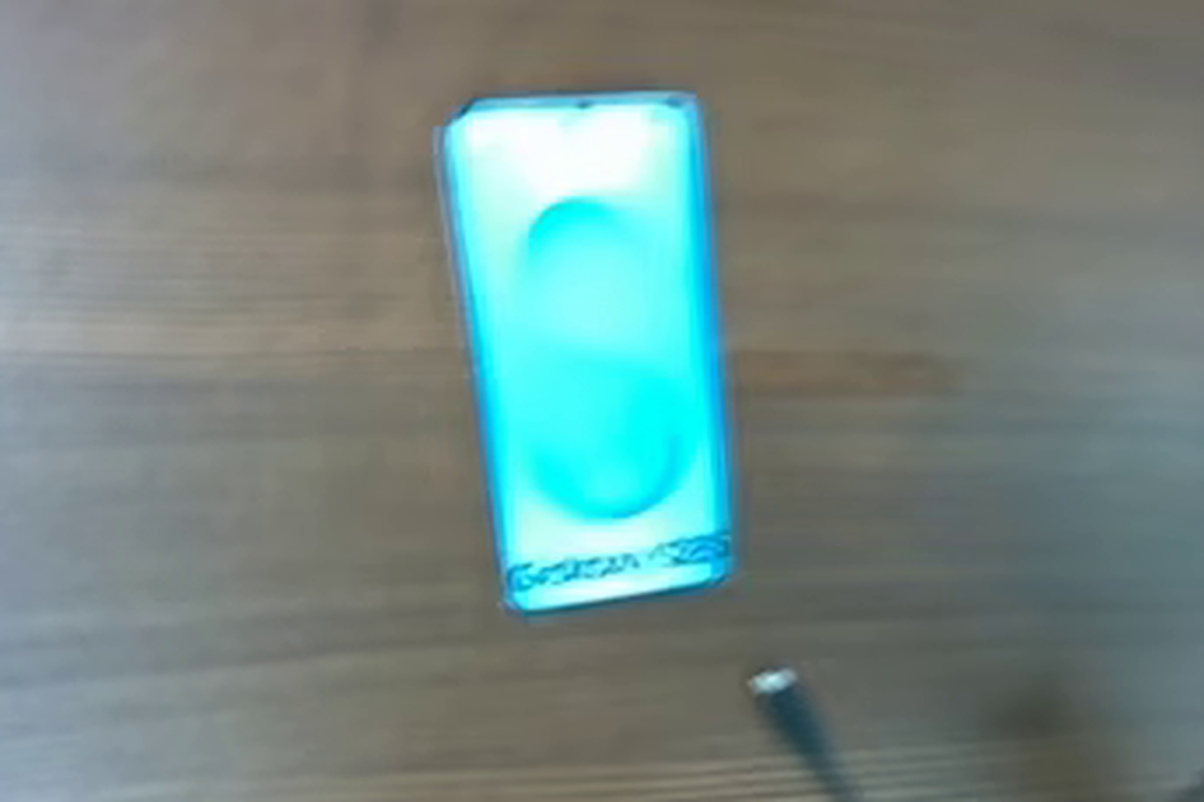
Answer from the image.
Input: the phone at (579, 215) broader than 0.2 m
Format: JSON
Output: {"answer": false}
